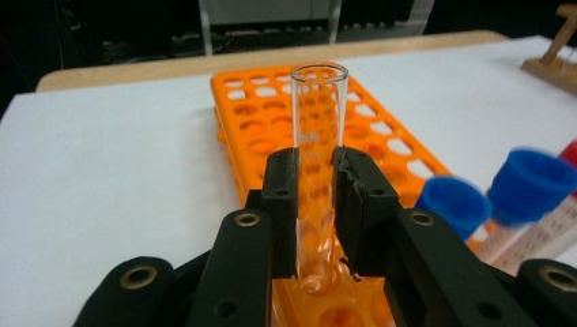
Which is farther away in this picture, the point at (151, 86) or the point at (531, 79)?
A. the point at (531, 79)
B. the point at (151, 86)
A. the point at (531, 79)
Measure the point at (61, 198) to the point at (222, 194), straight line.
A. 11.2 centimetres
B. 5.4 centimetres
A. 11.2 centimetres
Tell me the distance from the camera to the point at (222, 194).
A. 37.7 centimetres
B. 21.9 centimetres
B. 21.9 centimetres
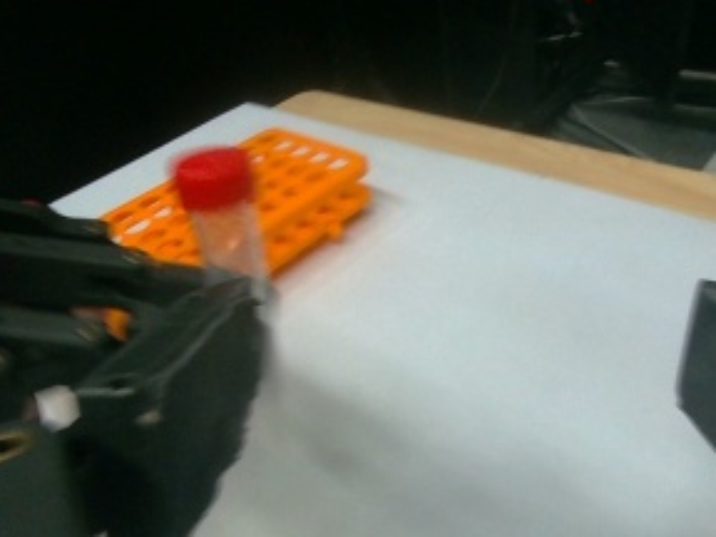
Which is farther away in this picture, the point at (182, 413) or the point at (65, 13)?
A. the point at (182, 413)
B. the point at (65, 13)
B. the point at (65, 13)
Measure the point at (647, 210) to the point at (428, 523), straight line.
A. 105.9 centimetres
B. 28.0 centimetres
C. 14.4 centimetres
D. 54.4 centimetres
B. 28.0 centimetres
Tell me the distance from the camera to the point at (428, 523).
A. 24.0 centimetres
B. 7.2 centimetres
C. 43.7 centimetres
D. 13.1 centimetres
A. 24.0 centimetres
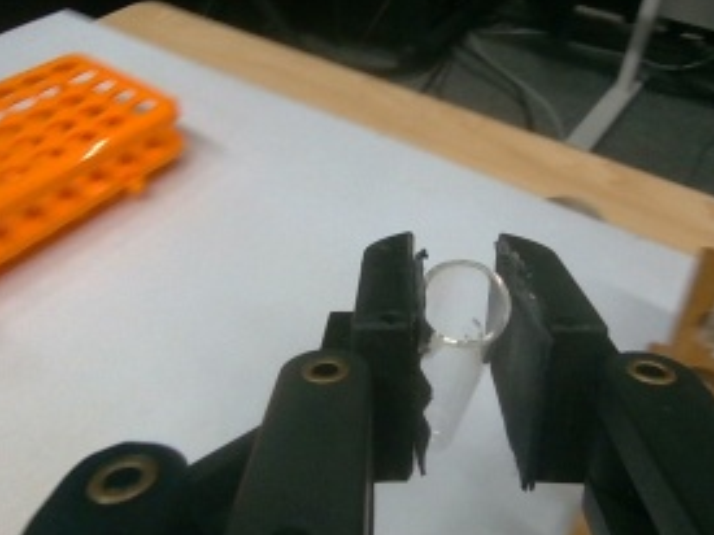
Which is farther away in this picture, the point at (647, 120) or the point at (315, 144)?
A. the point at (315, 144)
B. the point at (647, 120)
B. the point at (647, 120)
Measure the point at (647, 120) to the point at (35, 435), straight line.
A. 164.0 centimetres
B. 330.3 centimetres
A. 164.0 centimetres
Tell me the distance from the camera to the point at (35, 435).
A. 49.1 centimetres
B. 15.7 centimetres
C. 27.7 centimetres
D. 86.8 centimetres
C. 27.7 centimetres
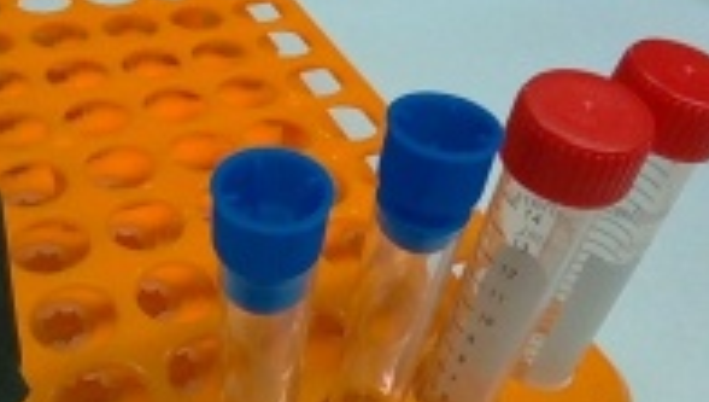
Which is farther away in this picture, the point at (475, 284) or the point at (262, 313)?
A. the point at (262, 313)
B. the point at (475, 284)
B. the point at (475, 284)
Measure the point at (359, 237) to the point at (475, 284), straight line.
A. 1.7 centimetres
B. 3.3 centimetres
C. 0.9 centimetres
D. 6.2 centimetres
D. 6.2 centimetres
Tell me the distance from the camera to the point at (258, 95).
A. 91.6 centimetres
B. 46.5 centimetres
C. 23.6 centimetres
C. 23.6 centimetres
